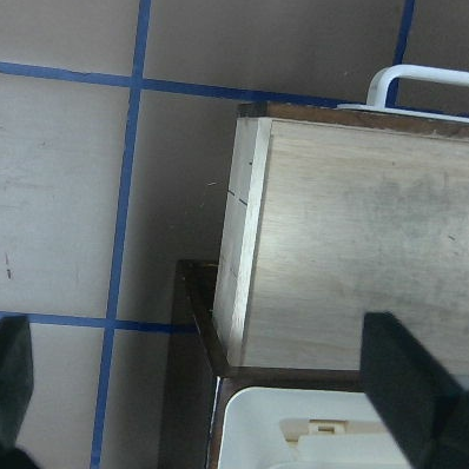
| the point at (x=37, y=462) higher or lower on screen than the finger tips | lower |
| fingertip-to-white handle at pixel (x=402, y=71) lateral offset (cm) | right: 14.4 |
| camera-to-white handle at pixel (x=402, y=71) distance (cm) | 35.9 |
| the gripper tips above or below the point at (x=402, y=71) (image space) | below |
